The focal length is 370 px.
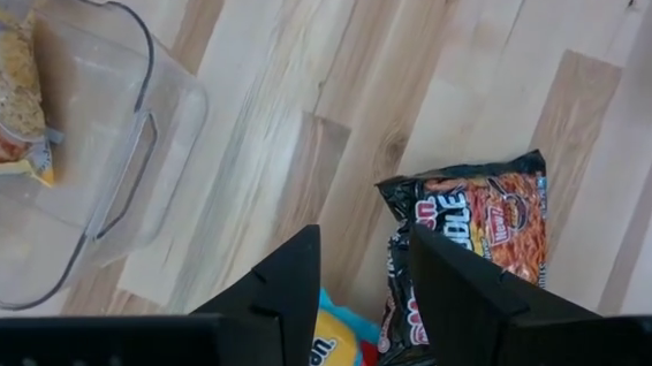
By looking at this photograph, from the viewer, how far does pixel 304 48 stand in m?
0.291

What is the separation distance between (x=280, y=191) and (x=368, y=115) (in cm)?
9.0

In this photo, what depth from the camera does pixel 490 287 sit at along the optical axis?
0.221 ft

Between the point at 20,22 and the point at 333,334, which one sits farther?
the point at 20,22

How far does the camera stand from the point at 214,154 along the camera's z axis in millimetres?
293

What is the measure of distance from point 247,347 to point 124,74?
31.6 cm

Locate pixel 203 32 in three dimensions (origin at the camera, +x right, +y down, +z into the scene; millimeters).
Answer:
(-98, -120, 295)

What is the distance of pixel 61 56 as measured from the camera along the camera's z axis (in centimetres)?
30.1

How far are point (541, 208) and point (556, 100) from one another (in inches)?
3.51

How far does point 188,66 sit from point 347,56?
0.127 meters

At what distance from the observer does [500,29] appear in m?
0.283

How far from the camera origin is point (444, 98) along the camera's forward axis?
0.285 m

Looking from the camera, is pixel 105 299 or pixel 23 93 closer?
pixel 23 93

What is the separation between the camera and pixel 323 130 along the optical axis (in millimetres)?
290

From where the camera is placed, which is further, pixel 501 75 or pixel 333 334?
pixel 501 75

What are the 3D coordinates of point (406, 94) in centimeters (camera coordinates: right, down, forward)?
(6.2, -6.8, 28.7)

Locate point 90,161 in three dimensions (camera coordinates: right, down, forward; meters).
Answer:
(-0.189, -0.017, 0.298)

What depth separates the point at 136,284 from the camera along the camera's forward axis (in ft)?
0.961

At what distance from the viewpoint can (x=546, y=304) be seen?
6.1 centimetres

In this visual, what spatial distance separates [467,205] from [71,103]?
314 mm

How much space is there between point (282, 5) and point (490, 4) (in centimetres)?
16.2
